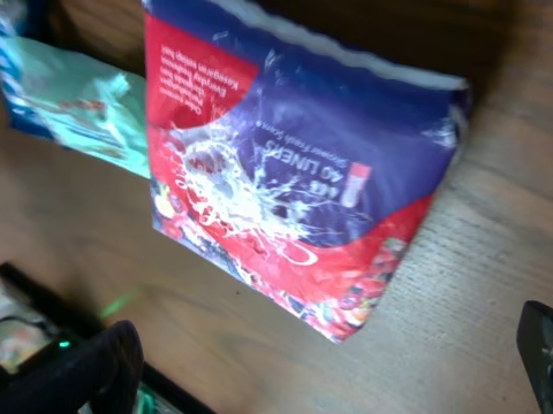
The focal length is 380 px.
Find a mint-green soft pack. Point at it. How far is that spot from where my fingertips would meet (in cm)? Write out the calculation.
Where the fingertips would meet: at (317, 342), depth ≈ 9.5 cm
Mint-green soft pack: at (84, 96), depth ≈ 22.4 cm
Forward = object depth − fingertip depth = 22.4 − 9.5 = 12.9 cm
Right of the fingertips ≈ -14.1 cm
Down from the fingertips ≈ -10.1 cm
Distance = √(forward² + right² + down²) = √(12.9² + (-14.1)² + (-10.1)²) = 21.6 cm
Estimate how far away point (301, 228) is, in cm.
14.3
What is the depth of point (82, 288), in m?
0.471
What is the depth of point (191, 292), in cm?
33.5
